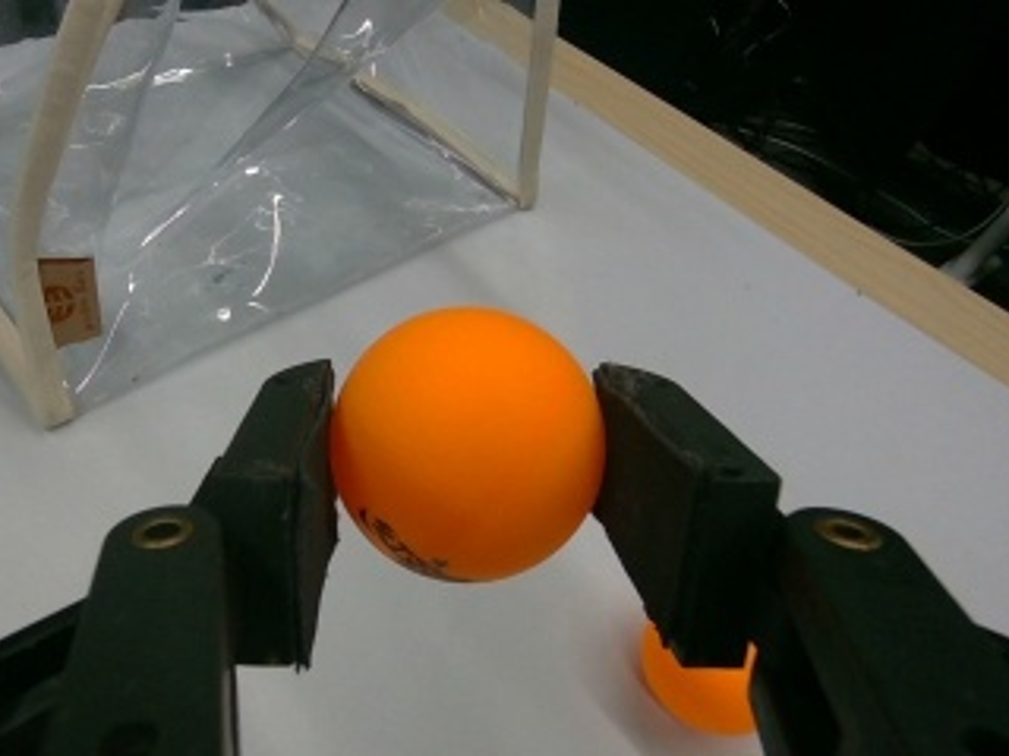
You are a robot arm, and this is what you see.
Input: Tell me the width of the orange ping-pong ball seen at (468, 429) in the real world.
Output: approx. 3.2cm
